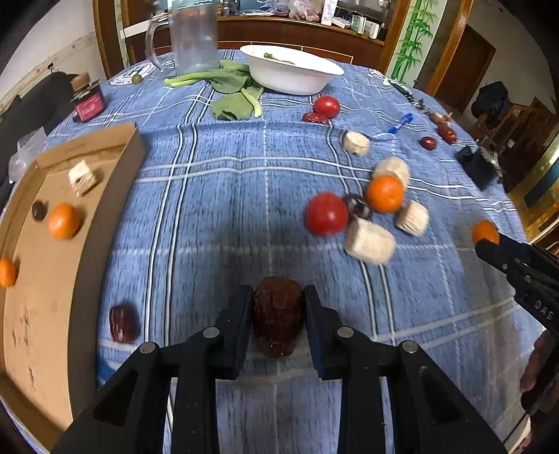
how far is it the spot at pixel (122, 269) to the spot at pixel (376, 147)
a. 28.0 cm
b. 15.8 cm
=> a.
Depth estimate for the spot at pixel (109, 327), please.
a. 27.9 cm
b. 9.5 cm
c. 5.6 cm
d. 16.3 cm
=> b.
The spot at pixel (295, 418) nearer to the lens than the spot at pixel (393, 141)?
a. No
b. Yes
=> b.
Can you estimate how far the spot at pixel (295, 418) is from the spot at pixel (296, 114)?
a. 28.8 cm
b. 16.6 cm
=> a.
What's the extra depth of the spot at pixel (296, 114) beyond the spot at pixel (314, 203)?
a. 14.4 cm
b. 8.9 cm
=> b.
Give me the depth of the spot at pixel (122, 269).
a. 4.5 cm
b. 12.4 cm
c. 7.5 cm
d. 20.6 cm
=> b.
